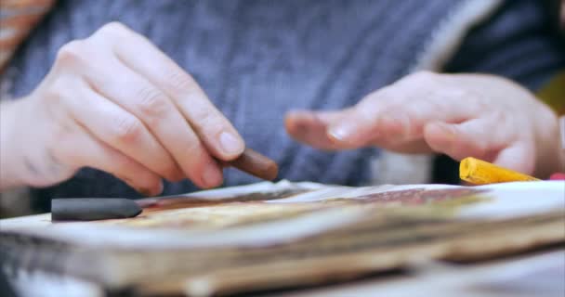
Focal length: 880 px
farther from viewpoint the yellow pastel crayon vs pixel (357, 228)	yellow pastel crayon
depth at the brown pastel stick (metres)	0.542
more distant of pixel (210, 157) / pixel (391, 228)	pixel (210, 157)
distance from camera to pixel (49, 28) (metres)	0.651
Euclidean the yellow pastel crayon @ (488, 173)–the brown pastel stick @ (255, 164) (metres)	0.142
